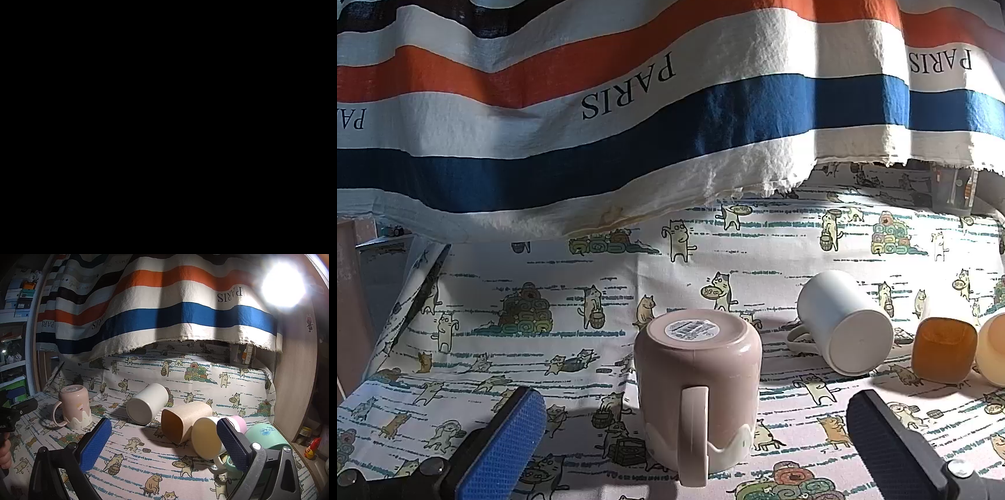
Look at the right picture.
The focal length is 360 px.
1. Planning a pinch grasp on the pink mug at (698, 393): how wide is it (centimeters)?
Looks like 7.5 cm.
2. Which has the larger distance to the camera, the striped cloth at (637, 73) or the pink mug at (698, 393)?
The striped cloth sits farther back.
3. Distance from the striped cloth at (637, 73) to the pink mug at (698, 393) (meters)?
I'd say 0.338 m.
